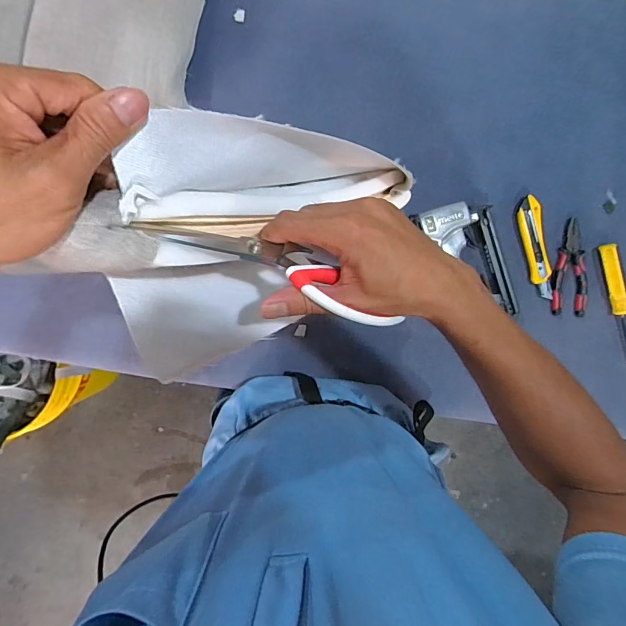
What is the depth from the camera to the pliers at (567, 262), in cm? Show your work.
Opposite edges: (575, 217), (575, 316)
True span across the line of sight ≈ 15.4 cm
Span in pixels = 316 - 217 = 99 px
Focal length ≈ 400 px
Depth = focal length × true span / span in pixels = 400 × 15.4 / 99 = 62.2 cm
